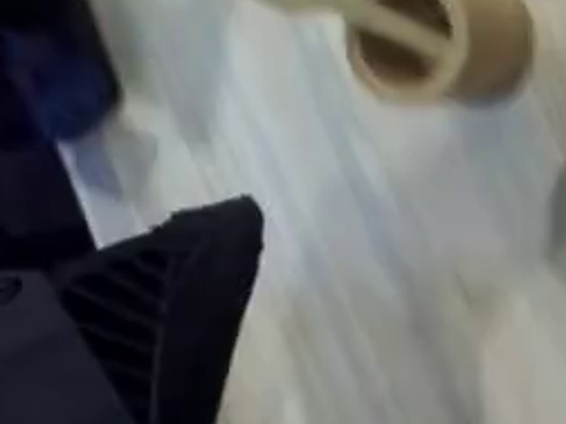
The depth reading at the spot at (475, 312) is 0.388 m.
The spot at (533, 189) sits 0.356 m from the camera.
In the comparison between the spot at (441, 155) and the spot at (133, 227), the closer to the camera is the spot at (441, 155).
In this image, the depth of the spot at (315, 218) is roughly 0.439 m.
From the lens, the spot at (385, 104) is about 0.397 m away.
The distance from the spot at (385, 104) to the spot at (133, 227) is 0.201 m.
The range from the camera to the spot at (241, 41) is 0.449 m.
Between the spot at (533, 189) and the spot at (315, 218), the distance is 0.126 m.
